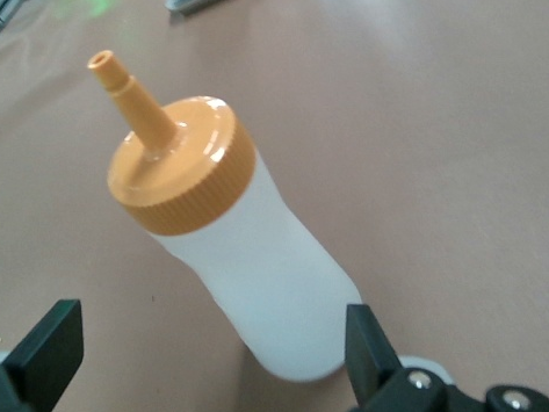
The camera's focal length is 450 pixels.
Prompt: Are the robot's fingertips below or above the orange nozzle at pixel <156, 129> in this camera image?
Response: below

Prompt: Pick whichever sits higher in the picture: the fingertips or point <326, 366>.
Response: the fingertips

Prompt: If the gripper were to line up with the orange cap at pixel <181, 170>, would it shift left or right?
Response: left

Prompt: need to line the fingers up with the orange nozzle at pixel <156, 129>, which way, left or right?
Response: left

